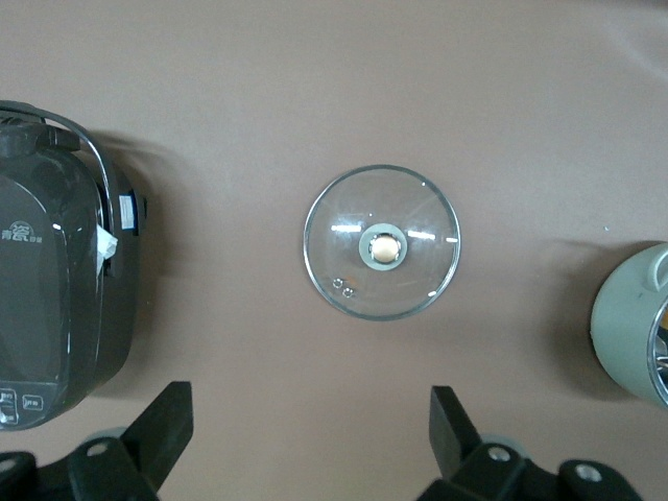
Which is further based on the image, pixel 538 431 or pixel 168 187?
pixel 538 431

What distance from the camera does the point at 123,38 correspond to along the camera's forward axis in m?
0.596

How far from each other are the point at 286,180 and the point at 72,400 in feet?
1.316

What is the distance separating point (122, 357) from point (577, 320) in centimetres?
69.9

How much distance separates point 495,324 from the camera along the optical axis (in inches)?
25.43

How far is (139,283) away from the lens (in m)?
0.636

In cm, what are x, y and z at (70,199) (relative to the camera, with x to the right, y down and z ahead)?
(-30.2, -6.2, 45.4)

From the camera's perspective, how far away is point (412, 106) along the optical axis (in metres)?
0.608

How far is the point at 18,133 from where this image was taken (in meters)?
0.441

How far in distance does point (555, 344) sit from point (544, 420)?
12.9cm

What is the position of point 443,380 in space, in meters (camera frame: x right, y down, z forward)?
(0.172, 0.204, 0.656)

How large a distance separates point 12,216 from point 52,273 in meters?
0.071

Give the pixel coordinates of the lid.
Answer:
(381,242)

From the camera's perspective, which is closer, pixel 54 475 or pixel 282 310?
pixel 54 475

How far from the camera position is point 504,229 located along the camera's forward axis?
2.064 feet

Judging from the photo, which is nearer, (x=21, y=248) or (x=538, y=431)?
(x=21, y=248)

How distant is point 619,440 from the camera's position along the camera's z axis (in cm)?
66.7

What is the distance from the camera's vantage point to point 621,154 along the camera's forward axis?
617 millimetres
